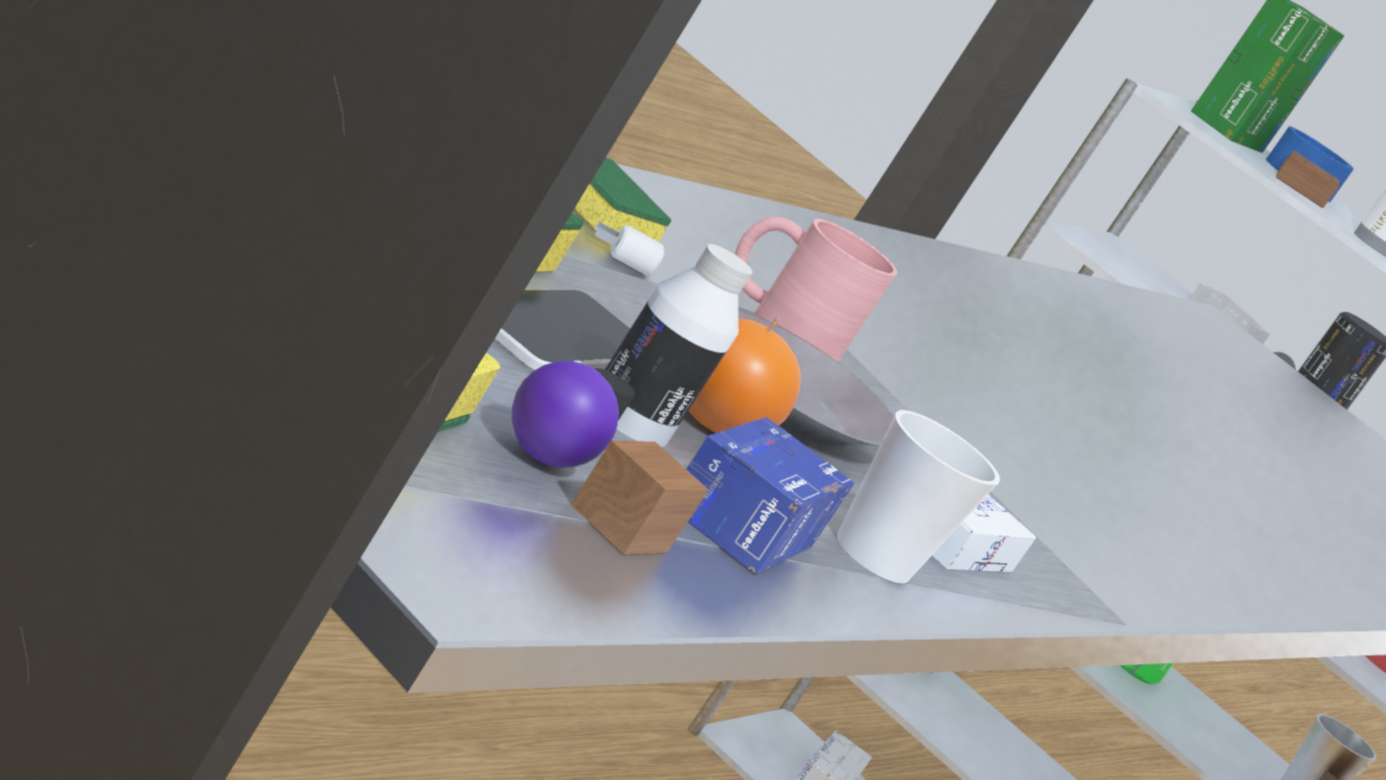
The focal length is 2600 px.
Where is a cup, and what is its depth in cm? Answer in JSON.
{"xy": [914, 496], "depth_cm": 150.0}
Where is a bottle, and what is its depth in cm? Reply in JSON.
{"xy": [678, 343], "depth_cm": 147.3}
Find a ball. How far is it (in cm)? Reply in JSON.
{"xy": [564, 414], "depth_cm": 134.9}
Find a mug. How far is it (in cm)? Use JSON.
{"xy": [820, 282], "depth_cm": 177.7}
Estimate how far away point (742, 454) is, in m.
1.418
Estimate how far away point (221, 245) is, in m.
1.059
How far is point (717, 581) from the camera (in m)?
1.376
